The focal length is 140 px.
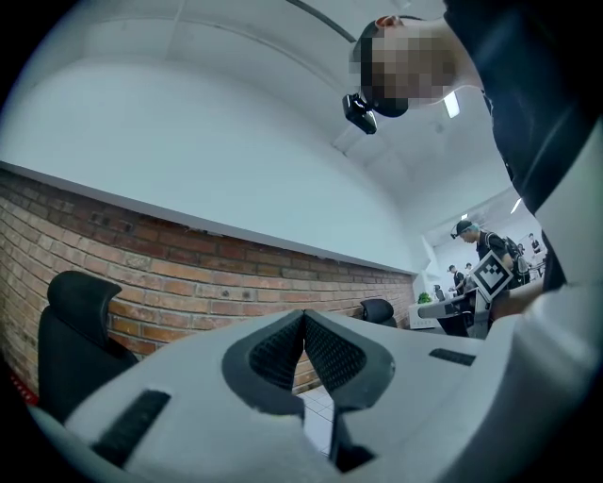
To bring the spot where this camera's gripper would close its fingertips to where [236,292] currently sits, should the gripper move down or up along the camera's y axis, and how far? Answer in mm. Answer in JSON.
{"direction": "down", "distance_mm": 161}

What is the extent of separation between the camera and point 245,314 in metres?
0.513

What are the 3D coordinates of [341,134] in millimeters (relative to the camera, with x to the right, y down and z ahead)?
(472, -1220, 1381)

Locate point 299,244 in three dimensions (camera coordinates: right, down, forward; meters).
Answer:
(-0.007, 0.022, 0.651)

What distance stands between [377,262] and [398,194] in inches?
88.69

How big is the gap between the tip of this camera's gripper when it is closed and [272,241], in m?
0.513

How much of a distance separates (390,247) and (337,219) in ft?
2.921

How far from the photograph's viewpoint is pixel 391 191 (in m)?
2.571

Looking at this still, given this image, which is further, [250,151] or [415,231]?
[415,231]

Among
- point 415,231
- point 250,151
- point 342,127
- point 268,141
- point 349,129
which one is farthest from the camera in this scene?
point 415,231

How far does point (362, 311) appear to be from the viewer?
3.083ft

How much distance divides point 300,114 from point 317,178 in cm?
109.2

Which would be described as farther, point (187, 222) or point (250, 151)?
point (250, 151)

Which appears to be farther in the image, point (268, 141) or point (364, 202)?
point (364, 202)

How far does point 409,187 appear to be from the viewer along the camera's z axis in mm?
2290

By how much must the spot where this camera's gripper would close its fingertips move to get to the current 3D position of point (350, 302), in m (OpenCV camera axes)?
(0.331, 0.375, 0.788)

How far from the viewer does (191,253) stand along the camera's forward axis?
475 mm

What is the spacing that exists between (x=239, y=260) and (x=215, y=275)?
121mm

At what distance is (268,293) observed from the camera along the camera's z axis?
606 millimetres

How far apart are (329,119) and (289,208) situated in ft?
5.396

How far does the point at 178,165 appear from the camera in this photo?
406 mm

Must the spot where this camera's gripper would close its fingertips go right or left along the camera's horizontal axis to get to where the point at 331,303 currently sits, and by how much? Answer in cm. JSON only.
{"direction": "right", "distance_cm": 17.5}

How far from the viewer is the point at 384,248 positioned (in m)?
1.254

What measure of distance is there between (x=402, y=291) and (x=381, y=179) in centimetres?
195.0

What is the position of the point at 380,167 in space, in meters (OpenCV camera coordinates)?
(1.361, -1.245, 2.086)

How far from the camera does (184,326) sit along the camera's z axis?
364mm

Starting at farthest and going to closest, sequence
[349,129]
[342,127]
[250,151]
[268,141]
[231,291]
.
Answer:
[342,127] → [349,129] → [268,141] → [250,151] → [231,291]
